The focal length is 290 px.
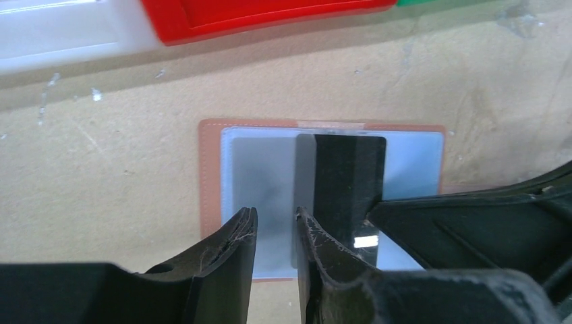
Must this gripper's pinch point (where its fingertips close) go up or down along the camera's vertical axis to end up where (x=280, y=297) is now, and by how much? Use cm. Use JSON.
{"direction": "down", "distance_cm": 6.6}

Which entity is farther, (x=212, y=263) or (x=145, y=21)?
(x=145, y=21)

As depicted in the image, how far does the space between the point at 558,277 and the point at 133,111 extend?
219mm

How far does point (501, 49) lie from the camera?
19.5 cm

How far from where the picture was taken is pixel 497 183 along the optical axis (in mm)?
211

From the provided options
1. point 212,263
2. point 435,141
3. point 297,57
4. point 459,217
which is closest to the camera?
point 212,263

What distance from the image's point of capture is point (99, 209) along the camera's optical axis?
17.0cm

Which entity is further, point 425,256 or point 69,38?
point 425,256

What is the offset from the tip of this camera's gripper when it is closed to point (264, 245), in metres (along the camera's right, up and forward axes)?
(-0.008, -0.025, 0.033)

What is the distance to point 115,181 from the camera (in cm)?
16.9

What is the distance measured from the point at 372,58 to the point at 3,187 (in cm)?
22.7

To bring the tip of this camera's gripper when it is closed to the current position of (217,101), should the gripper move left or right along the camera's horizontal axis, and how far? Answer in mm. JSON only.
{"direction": "left", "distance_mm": 35}

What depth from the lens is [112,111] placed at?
163 millimetres

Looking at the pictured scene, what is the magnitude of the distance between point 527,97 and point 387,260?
15.3cm

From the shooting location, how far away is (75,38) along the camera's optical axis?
0.123 meters

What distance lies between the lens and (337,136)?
0.184 meters

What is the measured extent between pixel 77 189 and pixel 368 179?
17.5cm

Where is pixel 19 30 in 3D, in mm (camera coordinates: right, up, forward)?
(-110, 54, 117)

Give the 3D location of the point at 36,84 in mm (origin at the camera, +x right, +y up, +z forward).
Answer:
(-137, 43, 155)

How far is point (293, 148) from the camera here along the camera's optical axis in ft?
0.588

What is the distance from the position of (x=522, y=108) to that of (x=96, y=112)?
27.8cm

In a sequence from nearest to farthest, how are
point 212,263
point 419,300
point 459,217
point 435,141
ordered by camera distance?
point 419,300
point 212,263
point 459,217
point 435,141

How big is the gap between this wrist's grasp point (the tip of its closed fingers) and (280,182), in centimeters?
3.3

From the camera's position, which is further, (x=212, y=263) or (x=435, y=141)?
(x=435, y=141)

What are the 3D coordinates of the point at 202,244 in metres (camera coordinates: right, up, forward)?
(-0.028, -0.025, 0.093)

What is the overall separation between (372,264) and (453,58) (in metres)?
0.149

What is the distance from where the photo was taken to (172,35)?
0.431 ft
